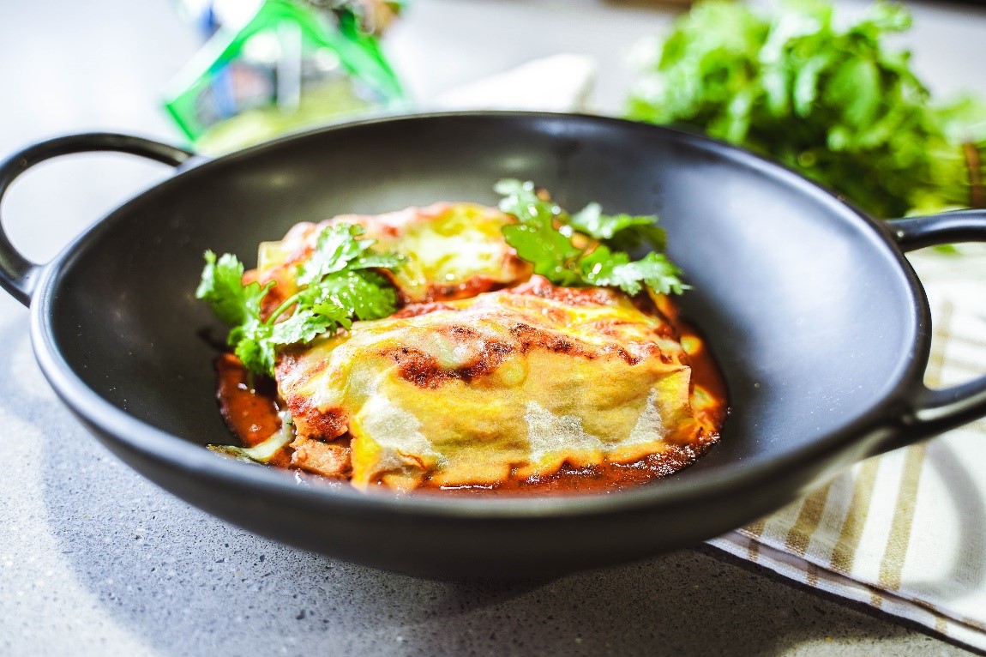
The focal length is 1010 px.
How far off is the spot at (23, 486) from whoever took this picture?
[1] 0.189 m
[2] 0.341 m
2
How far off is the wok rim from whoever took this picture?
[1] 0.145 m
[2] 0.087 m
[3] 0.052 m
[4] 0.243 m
4
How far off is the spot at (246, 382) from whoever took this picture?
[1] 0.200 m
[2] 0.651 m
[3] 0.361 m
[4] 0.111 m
3
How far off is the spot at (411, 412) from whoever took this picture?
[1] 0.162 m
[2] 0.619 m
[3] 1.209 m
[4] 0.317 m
4
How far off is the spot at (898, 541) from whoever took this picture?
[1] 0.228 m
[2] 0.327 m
2
